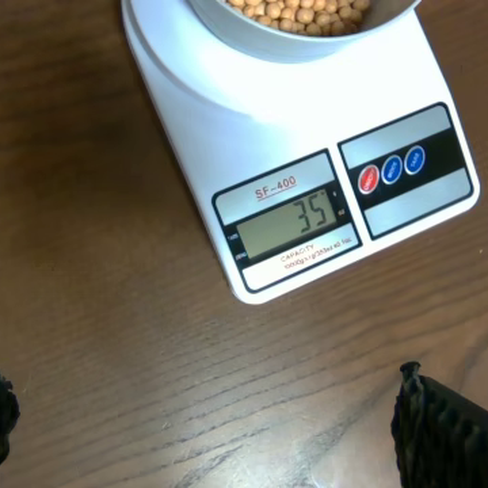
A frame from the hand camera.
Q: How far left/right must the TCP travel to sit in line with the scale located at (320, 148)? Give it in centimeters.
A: right by 6
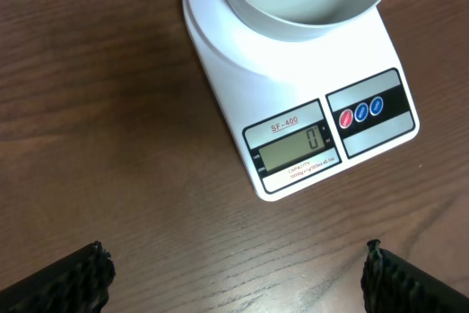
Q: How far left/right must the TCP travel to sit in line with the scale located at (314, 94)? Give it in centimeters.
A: right by 6
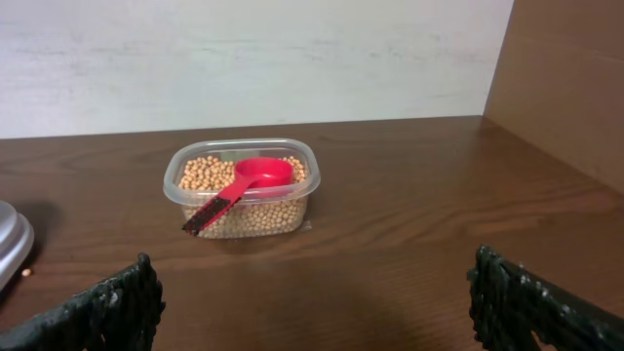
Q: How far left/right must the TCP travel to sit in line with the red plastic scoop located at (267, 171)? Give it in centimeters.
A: left by 5
